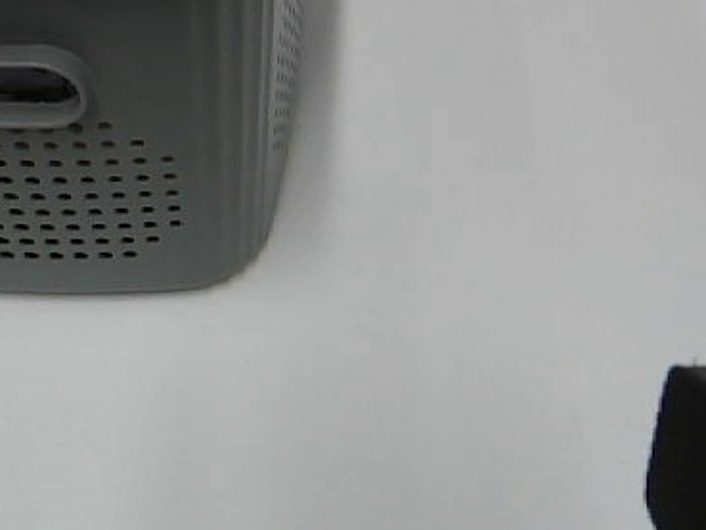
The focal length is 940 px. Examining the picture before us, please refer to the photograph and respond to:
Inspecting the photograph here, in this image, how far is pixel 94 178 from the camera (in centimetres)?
34.7

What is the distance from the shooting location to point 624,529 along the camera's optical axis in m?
0.38

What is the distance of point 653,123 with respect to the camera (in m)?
0.51

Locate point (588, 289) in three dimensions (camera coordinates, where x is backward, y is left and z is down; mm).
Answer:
(-445, -107, 11)

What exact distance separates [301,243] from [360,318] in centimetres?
4.9

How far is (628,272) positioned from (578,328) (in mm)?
42

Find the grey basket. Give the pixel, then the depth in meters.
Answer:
(50, 175), 0.344 meters

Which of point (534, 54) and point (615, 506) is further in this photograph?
point (534, 54)

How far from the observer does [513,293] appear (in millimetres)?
440

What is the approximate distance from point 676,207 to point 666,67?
103 millimetres

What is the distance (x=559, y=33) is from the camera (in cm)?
55.1

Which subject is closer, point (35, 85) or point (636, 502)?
point (35, 85)

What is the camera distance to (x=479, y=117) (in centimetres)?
50.6

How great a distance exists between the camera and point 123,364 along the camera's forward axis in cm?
40.3

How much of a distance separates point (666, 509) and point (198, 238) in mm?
288

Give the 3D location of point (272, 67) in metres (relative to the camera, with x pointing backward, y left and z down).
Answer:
(-0.343, 0.030, -0.073)

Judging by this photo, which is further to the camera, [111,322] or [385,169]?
[385,169]

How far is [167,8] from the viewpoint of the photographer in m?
0.28
